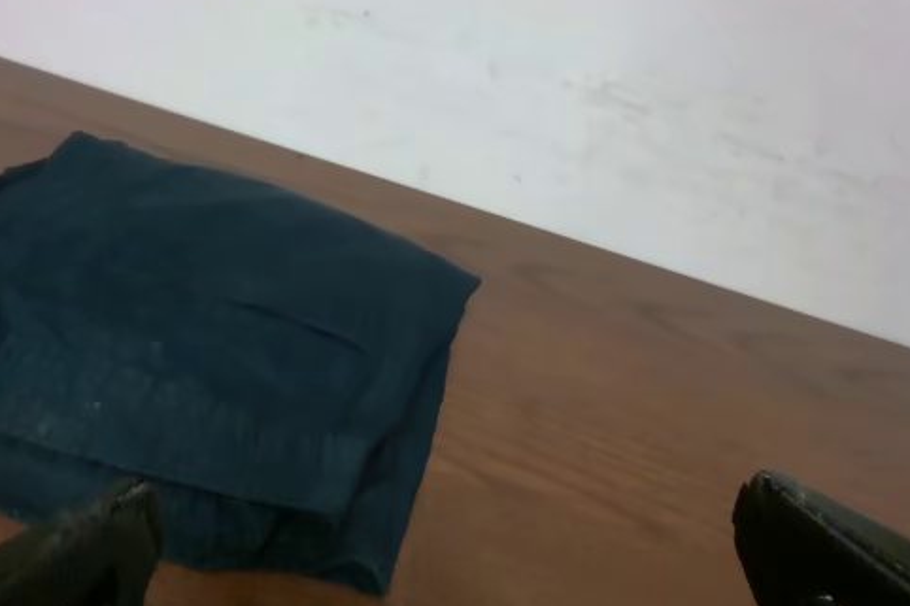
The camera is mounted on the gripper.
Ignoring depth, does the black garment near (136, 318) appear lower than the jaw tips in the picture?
No.
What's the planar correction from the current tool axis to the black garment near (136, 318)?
14.4 centimetres left and 6.3 centimetres down.
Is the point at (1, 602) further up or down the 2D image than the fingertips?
Down.
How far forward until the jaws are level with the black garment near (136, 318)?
Around 17.6 centimetres.
